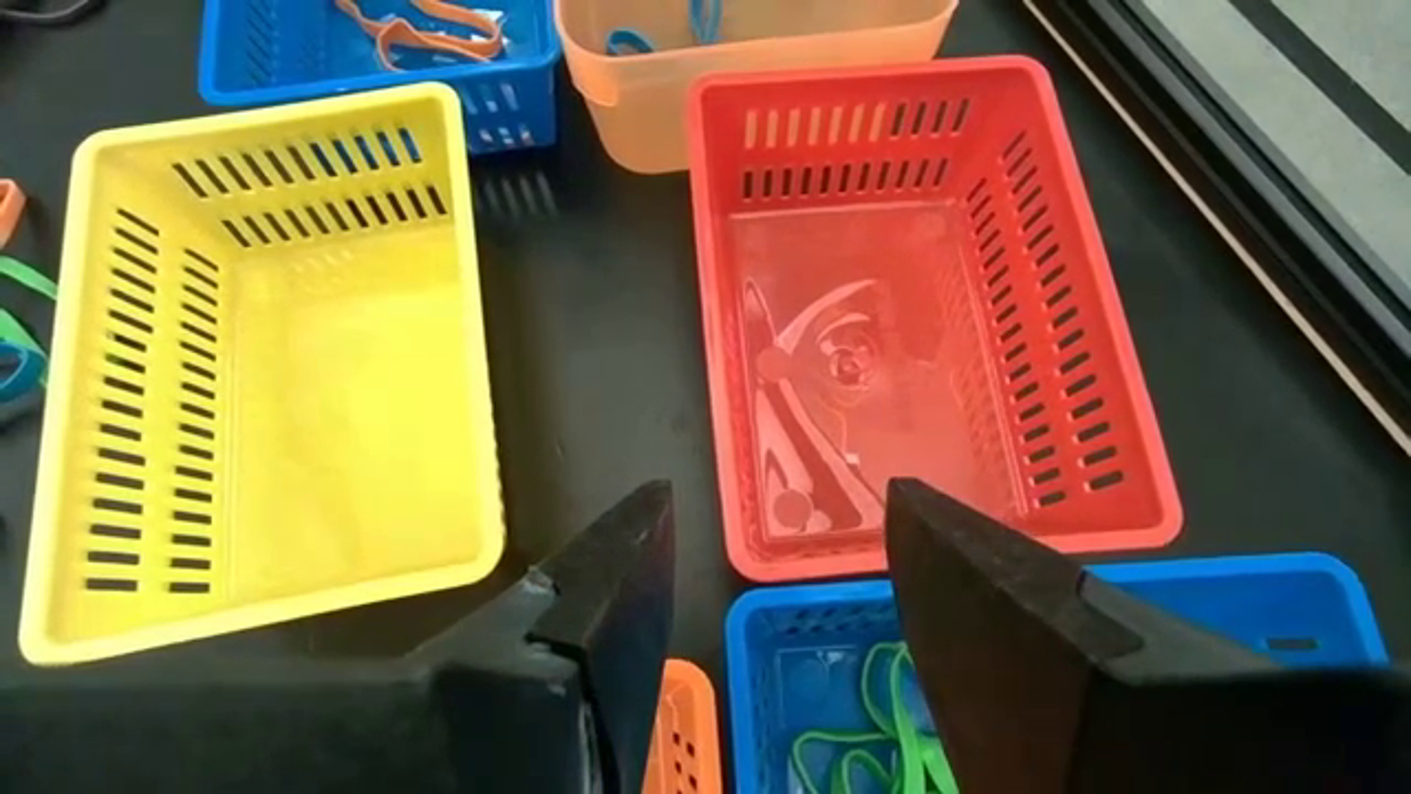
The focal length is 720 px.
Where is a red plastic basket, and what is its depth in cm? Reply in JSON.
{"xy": [918, 342], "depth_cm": 25.1}
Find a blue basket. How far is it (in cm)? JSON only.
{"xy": [287, 51], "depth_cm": 26.3}
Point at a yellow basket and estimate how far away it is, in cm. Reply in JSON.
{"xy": [272, 470], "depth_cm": 23.4}
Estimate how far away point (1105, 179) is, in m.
0.28
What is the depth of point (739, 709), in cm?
16.2
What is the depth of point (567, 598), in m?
0.07
